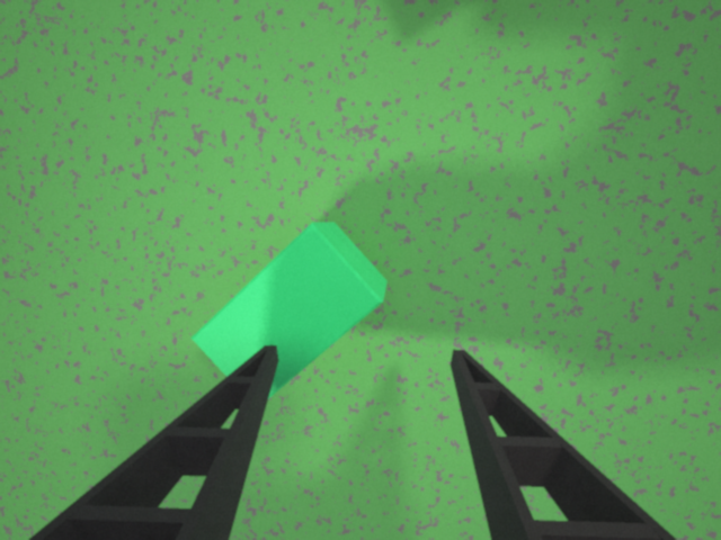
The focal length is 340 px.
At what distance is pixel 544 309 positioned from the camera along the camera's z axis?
0.480 feet

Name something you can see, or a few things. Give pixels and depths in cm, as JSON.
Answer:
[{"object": "block", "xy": [295, 304], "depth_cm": 11.5}]

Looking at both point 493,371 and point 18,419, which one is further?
point 18,419

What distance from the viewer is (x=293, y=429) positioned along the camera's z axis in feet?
0.55

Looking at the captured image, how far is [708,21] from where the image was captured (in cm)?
12.5

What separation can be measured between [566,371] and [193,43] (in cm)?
21.7

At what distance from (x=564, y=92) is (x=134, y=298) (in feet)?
0.70

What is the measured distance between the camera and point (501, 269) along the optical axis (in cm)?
14.6

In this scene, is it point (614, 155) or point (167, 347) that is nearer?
point (614, 155)

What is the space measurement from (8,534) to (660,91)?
1.309 ft

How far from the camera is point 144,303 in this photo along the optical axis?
167 millimetres

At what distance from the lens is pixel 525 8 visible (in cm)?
13.1

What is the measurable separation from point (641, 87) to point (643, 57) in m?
0.01

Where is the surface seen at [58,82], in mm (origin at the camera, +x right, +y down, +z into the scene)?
(-140, -87, 156)

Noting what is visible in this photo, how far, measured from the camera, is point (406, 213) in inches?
5.79

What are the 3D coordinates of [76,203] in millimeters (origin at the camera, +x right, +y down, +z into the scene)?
(-138, -32, 164)

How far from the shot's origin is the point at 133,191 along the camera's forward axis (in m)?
0.16
